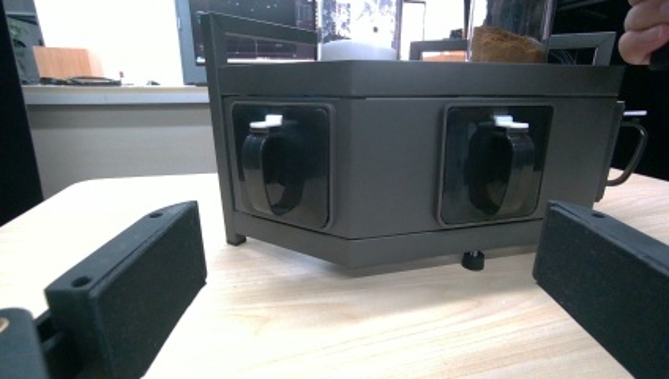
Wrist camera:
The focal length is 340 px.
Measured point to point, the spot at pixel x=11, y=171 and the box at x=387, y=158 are 1203 millimetres apart.
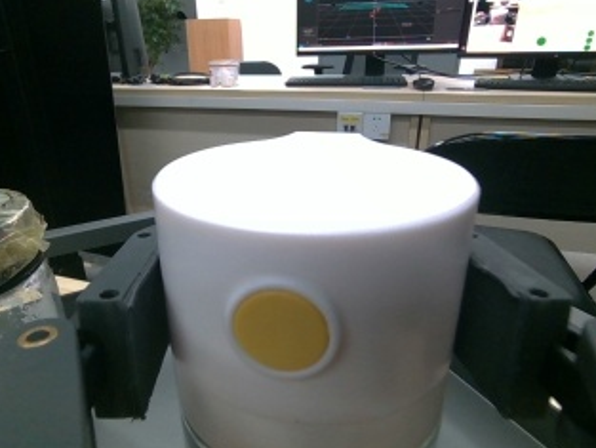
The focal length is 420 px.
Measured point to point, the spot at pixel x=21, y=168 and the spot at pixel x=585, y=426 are 1625 millimetres apart.
